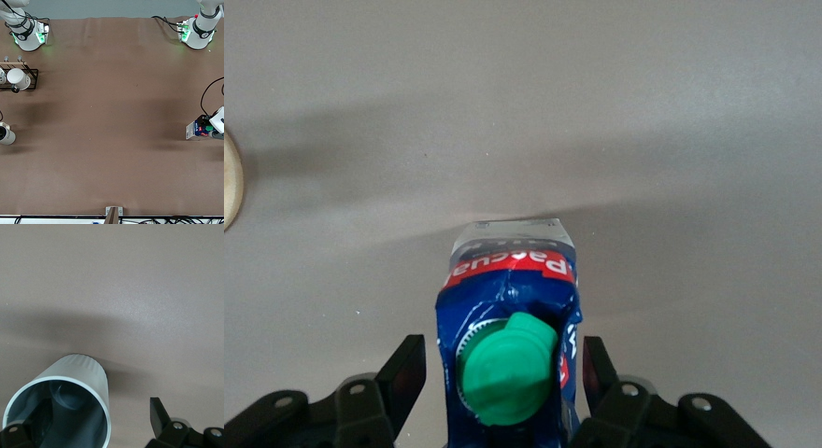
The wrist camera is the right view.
Operator: Report fingertip-to-milk near [509, 308] range. Answer in cm.
Robot: 5.5
